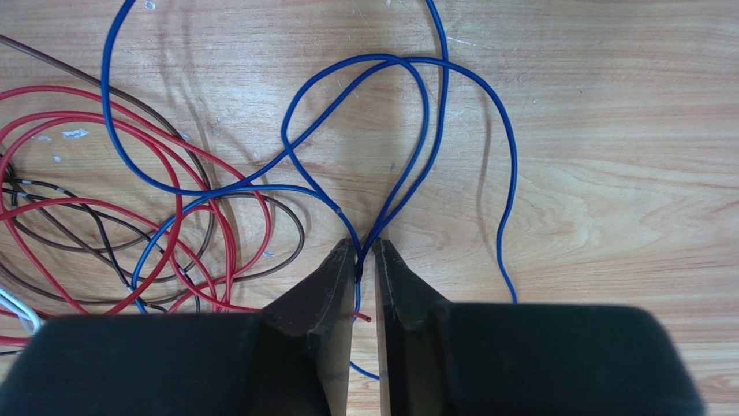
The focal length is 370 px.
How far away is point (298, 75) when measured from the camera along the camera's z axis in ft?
0.39

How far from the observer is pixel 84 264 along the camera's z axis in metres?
0.16

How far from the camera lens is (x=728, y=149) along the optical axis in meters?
0.13

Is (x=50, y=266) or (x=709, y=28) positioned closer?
(x=709, y=28)

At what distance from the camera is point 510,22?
11.2 centimetres

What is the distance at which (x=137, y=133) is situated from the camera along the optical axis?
122mm

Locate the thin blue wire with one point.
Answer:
(426, 108)

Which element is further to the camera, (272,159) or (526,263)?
(526,263)

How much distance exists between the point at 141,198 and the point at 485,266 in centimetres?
14.0

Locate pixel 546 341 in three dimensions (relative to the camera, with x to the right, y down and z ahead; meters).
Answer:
(0.016, 0.012, 0.032)

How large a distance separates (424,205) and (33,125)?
0.463ft

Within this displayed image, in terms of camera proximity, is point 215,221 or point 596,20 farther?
point 215,221

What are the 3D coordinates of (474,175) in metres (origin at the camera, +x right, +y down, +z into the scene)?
(0.040, -0.011, 0.137)

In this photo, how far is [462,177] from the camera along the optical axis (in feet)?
0.45

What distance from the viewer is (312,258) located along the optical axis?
0.15m

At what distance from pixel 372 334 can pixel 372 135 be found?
0.318 ft

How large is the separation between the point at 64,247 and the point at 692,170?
0.799 ft

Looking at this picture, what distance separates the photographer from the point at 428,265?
156 millimetres
